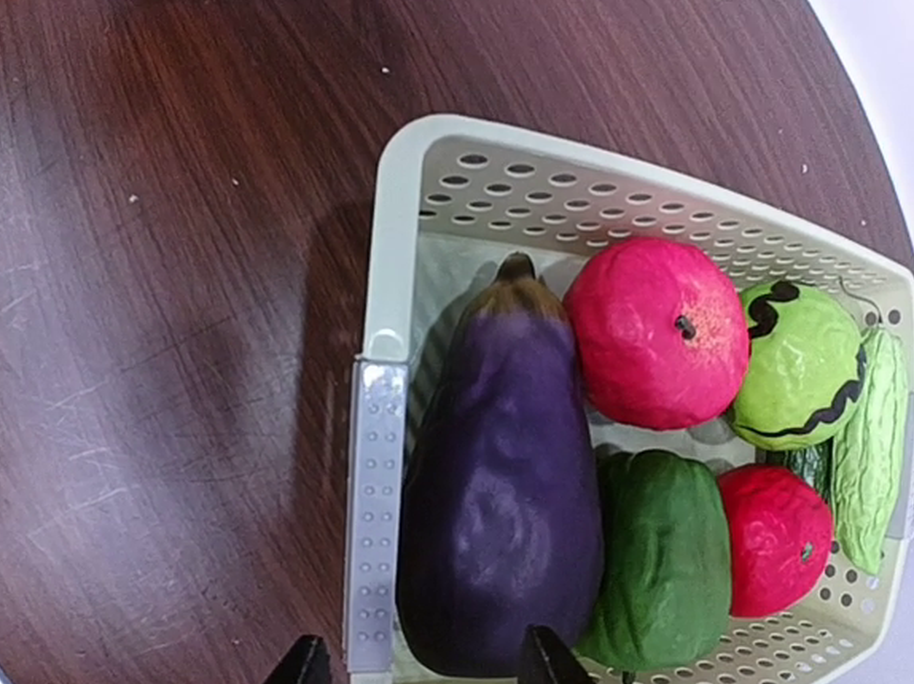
Operator: Tell me, which is farther from the gripper's fingertips: the black squiggle at (x=763, y=314) or the food at (x=656, y=315)? Format: JSON
Robot: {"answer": "black squiggle"}
Operator: Moving the basket at (x=473, y=191) toward the black squiggle at (x=763, y=314): is that a move to the left or to the right in this view? Format: JSON
Robot: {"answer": "right"}
Operator: In this view, are the fingertips located to the left of the cucumber at (x=870, y=446)? Format: JSON
Robot: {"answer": true}
Operator: With respect to the picture, does the black squiggle at (x=763, y=314) head down or up to reach the basket at (x=473, y=191)? Format: JSON
Robot: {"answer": "up"}
Operator: With respect to the image's vertical axis, is the food at (x=656, y=315) displaced down or up from the cucumber at (x=870, y=446)? Format: JSON
Robot: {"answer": "up"}
